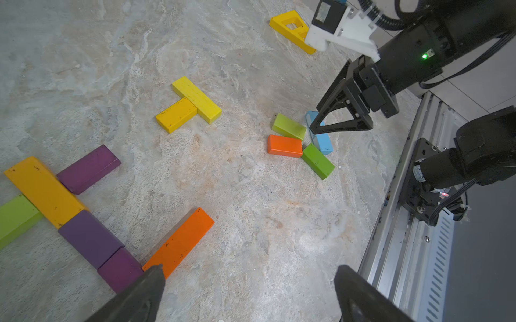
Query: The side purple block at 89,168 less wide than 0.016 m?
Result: No.
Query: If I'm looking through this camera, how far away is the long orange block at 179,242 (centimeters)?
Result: 21.5 cm.
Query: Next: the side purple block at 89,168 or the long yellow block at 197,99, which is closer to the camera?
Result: The side purple block.
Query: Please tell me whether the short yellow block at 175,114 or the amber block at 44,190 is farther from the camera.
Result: The short yellow block.
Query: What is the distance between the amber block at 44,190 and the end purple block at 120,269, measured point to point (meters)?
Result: 0.120 m.
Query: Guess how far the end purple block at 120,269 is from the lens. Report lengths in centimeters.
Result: 19.2 cm.
